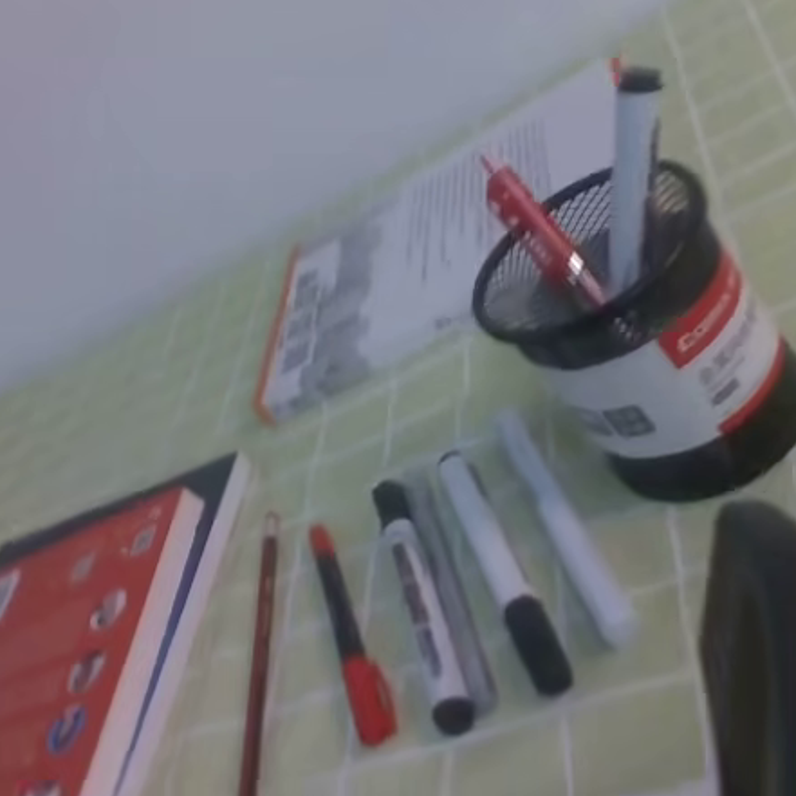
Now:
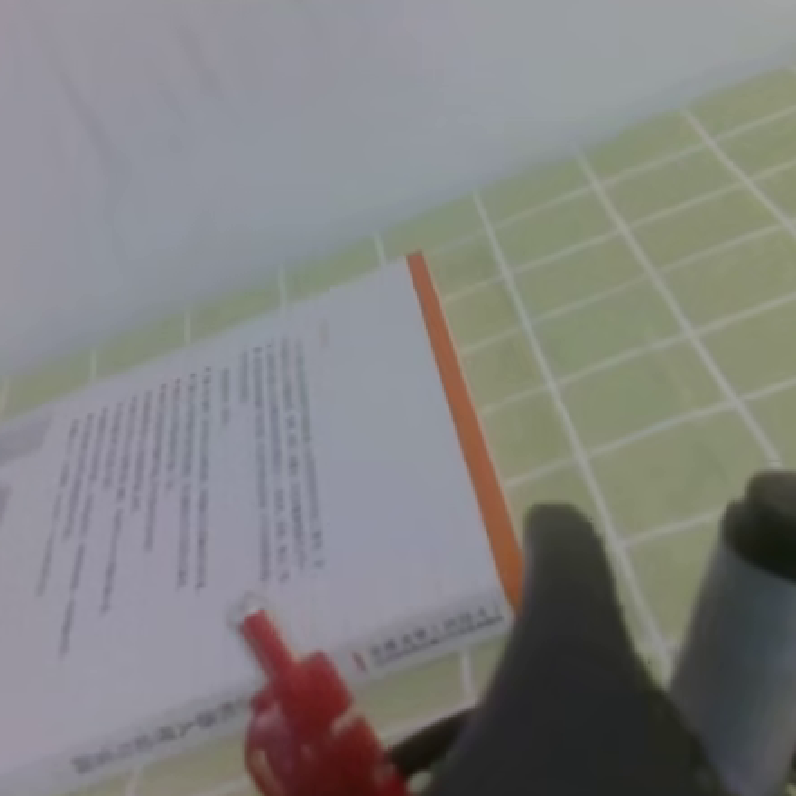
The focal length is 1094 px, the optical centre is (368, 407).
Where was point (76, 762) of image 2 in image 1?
[436, 323]
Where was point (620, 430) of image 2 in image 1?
[723, 125]
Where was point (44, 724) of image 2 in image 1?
[417, 313]
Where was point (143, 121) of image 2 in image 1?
out of view
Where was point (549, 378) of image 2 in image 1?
[690, 106]
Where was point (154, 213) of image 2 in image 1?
[451, 53]
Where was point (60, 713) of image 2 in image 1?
[424, 307]
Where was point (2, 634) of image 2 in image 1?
[391, 285]
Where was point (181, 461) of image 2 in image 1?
[477, 190]
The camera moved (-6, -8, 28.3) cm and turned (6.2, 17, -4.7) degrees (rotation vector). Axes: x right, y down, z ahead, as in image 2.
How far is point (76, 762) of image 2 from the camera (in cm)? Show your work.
In image 1: (436, 323)
Lens distortion: small
With the camera's turn undone = (436, 323) rotated by (-6.2, -17, 4.7) degrees = (109, 434)
Parallax in y = 434 - 762 = -328 px
Pixels from centre = 434 - 407 = 27 px
Depth = (focal length · move down - pixels from centre · move ahead) / parallax = (1094 · (-8) - 27 · 28.3) / (-328) = (-8752 - 764.1) / (-328) = -9516.1 / (-328) = 29.0 cm
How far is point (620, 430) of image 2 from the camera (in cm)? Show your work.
In image 1: (723, 125)
Lens distortion: small
With the camera's turn undone = (723, 125) rotated by (-6.2, -17, 4.7) degrees = (399, 275)
Parallax in x = 399 - 620 = -221 px
Pixels from centre = 399 - 368 = 31 px
Depth = (focal length · move right - pixels from centre · move ahead) / parallax = (1094 · (-6) - 31 · 28.3) / (-221) = (-6564 - 877.3) / (-221) = -7441.3 / (-221) = 33.7 cm
